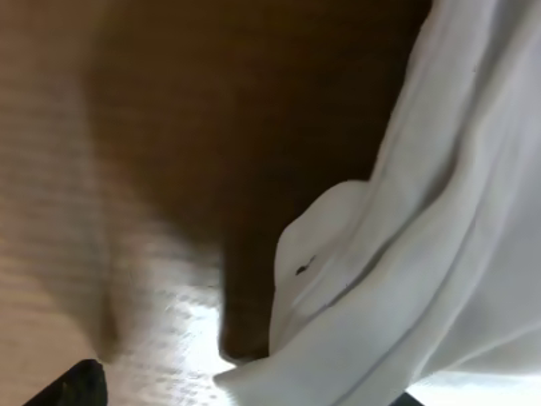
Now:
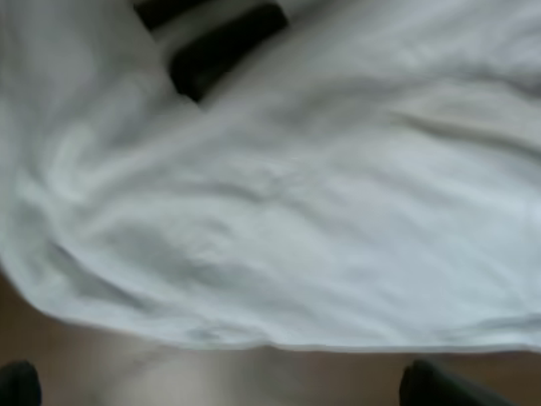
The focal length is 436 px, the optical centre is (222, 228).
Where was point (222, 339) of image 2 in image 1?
out of view
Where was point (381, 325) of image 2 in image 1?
out of view
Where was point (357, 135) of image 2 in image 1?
out of view
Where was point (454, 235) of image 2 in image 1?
out of view
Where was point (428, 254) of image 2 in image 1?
out of view
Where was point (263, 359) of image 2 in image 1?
out of view
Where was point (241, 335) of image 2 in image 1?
out of view
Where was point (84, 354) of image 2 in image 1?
out of view
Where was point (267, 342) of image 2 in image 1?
out of view
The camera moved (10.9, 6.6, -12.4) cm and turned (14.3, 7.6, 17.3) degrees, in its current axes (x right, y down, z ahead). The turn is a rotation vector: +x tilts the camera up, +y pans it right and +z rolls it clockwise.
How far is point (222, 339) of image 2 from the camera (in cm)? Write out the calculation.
Match in image 1: out of view, so can't triangulate
Depth by eye ≈ 23.8 cm
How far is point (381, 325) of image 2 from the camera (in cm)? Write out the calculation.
Match in image 1: out of view, so can't triangulate
Depth by eye ≈ 24.6 cm
